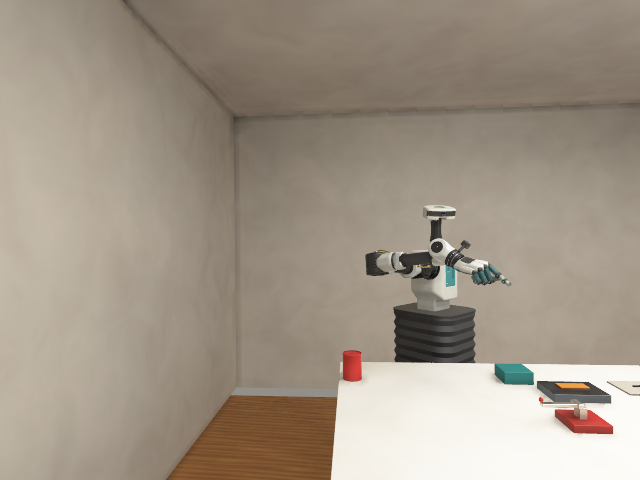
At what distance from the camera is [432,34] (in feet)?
7.863

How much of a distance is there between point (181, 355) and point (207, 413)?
763mm

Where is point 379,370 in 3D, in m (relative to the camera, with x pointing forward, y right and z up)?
(1.562, 0.234, -0.514)

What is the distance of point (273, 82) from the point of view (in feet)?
10.175

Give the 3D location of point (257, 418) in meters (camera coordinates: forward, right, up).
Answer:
(3.265, -0.515, -1.470)

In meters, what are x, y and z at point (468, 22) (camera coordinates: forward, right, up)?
(2.267, 0.849, 1.244)

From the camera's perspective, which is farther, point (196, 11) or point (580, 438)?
point (196, 11)

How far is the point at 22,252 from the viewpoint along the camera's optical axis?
1.392 meters

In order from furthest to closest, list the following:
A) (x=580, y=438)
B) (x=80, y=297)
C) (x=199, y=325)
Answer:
(x=199, y=325)
(x=80, y=297)
(x=580, y=438)

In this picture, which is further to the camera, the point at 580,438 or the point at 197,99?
the point at 197,99

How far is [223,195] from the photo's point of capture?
361.5 centimetres

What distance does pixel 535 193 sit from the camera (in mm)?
3737

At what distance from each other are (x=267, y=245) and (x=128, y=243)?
193.4cm

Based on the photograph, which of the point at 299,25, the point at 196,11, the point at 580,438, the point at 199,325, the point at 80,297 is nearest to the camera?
the point at 580,438

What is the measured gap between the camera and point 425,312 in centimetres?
195.1

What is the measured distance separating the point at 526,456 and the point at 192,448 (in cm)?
251.8

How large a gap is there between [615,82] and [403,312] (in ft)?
9.157

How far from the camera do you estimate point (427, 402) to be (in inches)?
49.34

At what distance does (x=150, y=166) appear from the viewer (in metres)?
2.294

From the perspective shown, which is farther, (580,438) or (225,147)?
(225,147)

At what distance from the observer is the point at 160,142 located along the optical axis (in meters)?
2.419

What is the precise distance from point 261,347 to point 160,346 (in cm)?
165.1

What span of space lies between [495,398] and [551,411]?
0.158 meters
